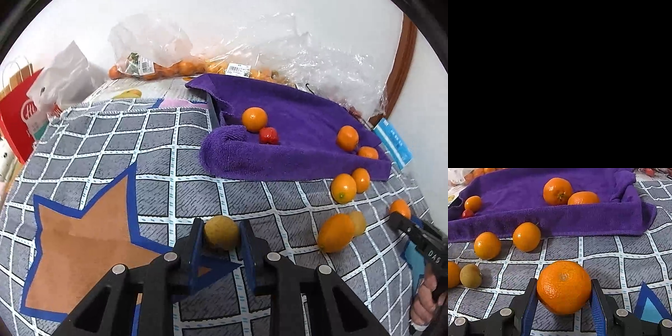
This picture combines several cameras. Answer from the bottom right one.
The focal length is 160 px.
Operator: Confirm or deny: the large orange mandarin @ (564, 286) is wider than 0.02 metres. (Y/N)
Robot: Y
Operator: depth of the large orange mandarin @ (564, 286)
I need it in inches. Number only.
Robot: 3.8
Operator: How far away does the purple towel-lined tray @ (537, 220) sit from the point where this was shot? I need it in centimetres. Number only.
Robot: 17.6
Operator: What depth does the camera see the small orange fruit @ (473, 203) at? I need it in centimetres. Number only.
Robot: 24.7
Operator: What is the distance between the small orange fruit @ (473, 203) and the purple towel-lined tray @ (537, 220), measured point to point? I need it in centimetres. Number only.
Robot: 16.2
